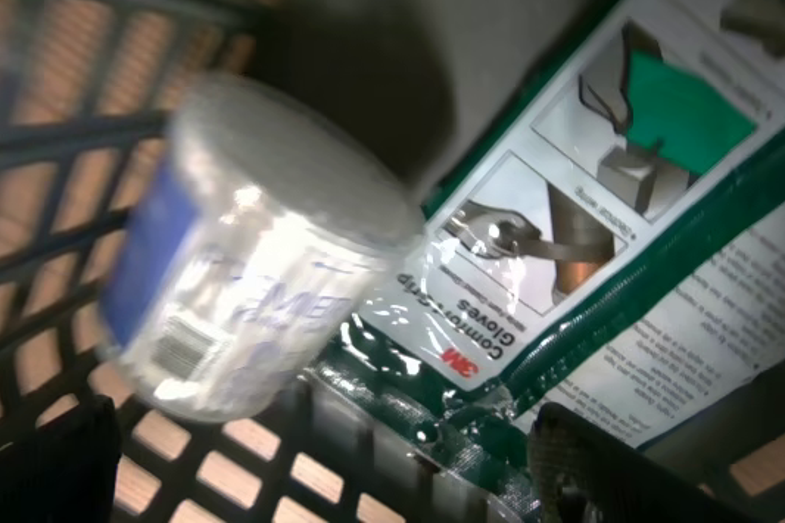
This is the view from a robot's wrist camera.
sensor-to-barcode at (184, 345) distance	13 centimetres
